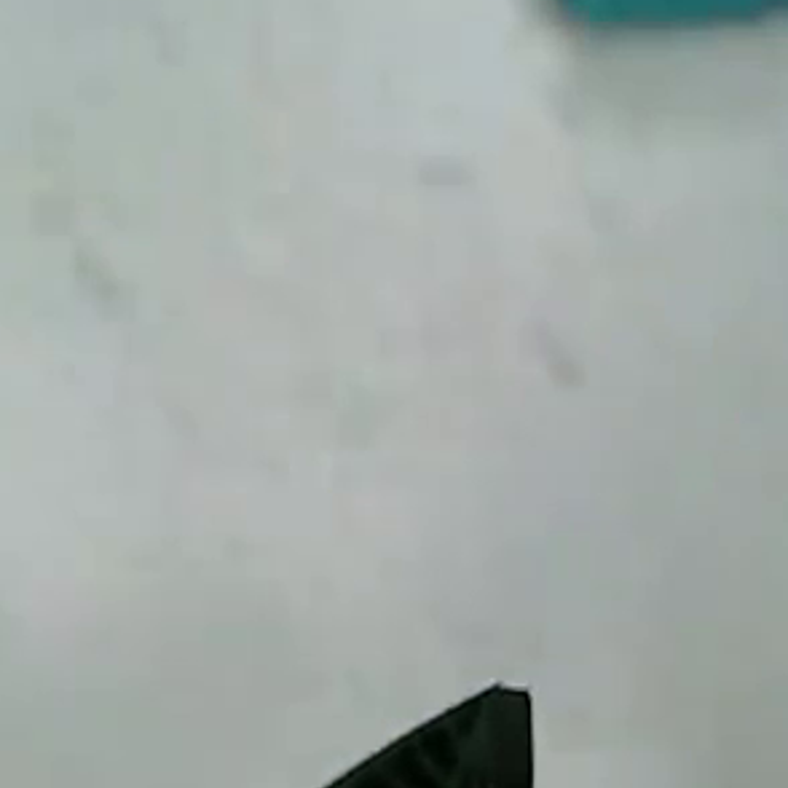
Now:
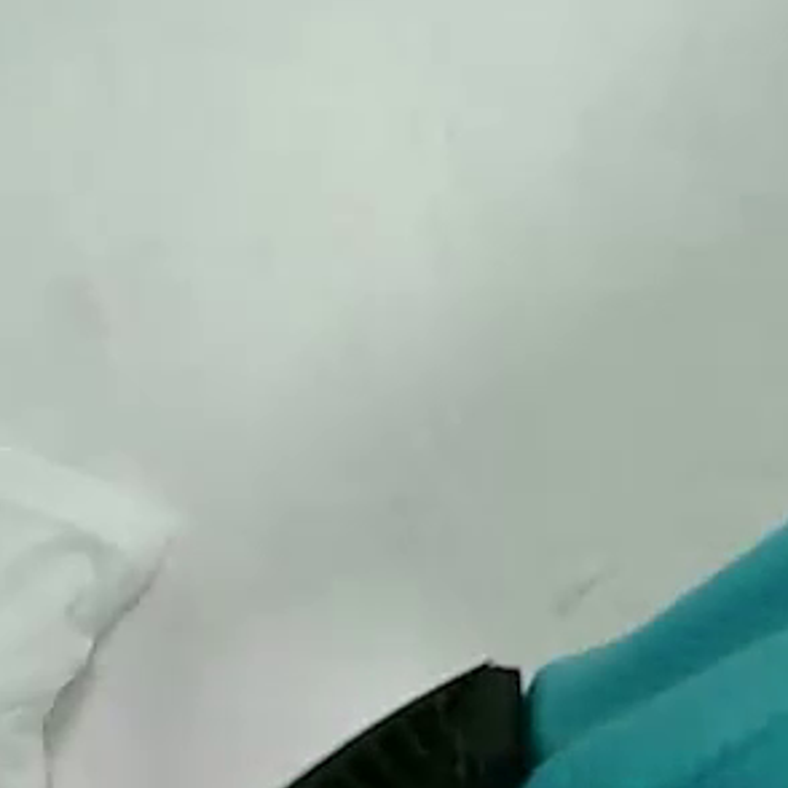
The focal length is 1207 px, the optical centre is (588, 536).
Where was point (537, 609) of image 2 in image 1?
out of view
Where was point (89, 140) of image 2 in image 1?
out of view
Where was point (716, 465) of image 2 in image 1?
out of view
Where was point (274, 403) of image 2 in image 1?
out of view
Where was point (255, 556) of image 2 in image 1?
out of view
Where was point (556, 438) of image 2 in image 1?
out of view
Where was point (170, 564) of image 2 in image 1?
out of view
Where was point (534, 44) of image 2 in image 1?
out of view
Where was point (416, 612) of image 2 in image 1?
out of view
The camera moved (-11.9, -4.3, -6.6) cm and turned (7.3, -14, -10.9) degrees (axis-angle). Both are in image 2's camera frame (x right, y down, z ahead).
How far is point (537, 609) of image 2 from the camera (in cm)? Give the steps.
In image 1: out of view, so can't triangulate
Depth ≈ 29.9 cm
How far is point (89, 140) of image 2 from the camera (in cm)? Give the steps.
In image 1: out of view, so can't triangulate
Depth ≈ 35.4 cm
